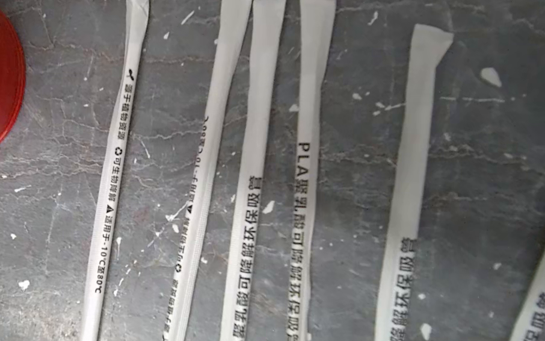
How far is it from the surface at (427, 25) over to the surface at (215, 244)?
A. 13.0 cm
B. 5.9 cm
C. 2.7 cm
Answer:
A
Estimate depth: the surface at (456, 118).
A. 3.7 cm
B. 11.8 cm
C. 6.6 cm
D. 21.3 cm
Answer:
D
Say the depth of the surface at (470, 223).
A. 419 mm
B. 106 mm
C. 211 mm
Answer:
C
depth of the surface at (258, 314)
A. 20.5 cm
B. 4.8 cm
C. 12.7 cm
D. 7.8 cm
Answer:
A
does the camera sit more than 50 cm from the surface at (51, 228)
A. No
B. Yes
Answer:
A
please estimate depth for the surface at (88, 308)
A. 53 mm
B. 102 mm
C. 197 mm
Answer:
C
